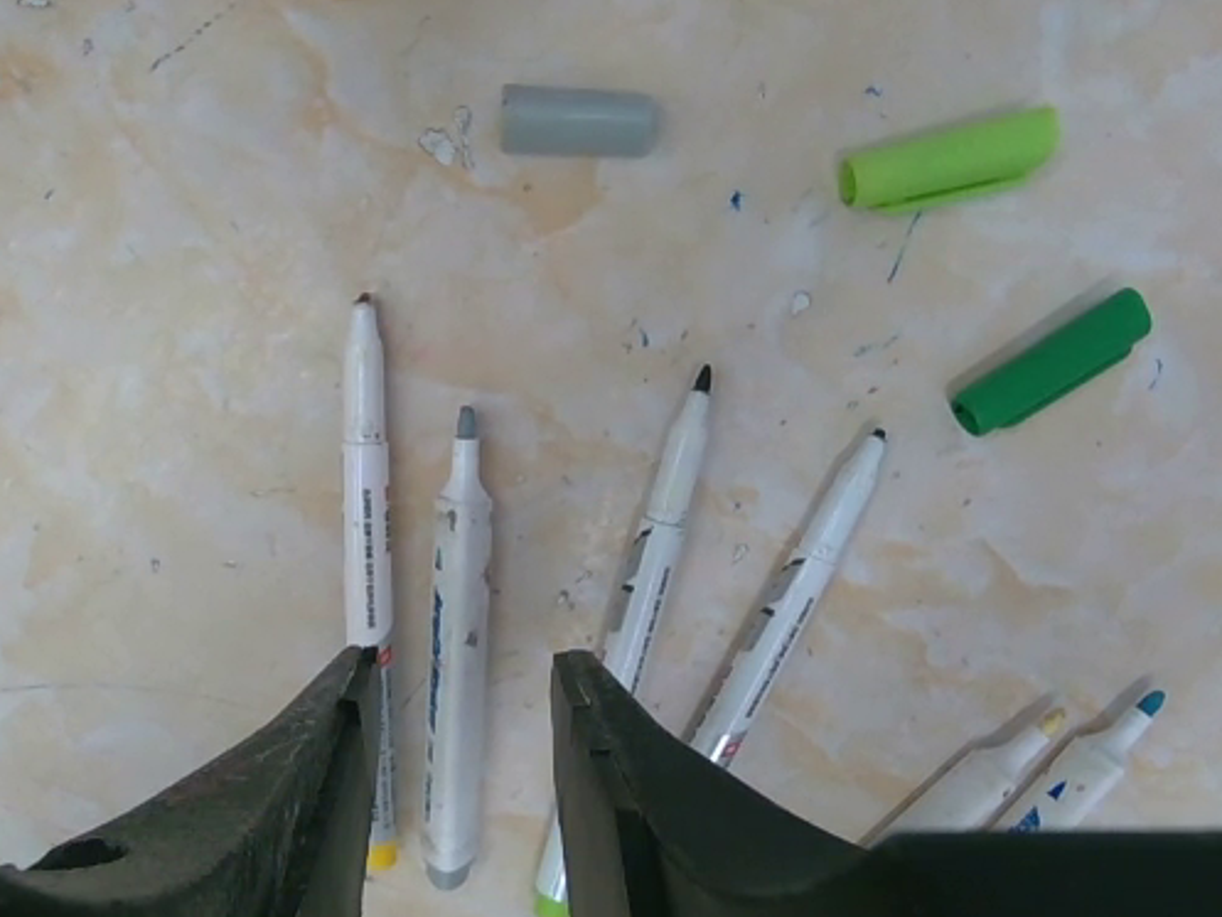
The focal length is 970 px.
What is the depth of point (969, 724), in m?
0.23
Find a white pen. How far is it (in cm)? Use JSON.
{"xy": [792, 596], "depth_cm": 21.3}
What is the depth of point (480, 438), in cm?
21.3
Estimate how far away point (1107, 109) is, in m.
0.20
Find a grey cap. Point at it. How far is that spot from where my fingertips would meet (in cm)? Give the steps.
Where the fingertips would meet: at (469, 660), depth ≈ 14.9 cm
Grey cap: at (547, 121), depth ≈ 19.0 cm
Ahead = object depth − fingertip depth = 19.0 − 14.9 = 4.1 cm
Right of the fingertips ≈ 1.4 cm
Down from the fingertips ≈ -10.1 cm
Distance = √(ahead² + right² + down²) = √(4.1² + 1.4² + (-10.1)²) = 11.0 cm
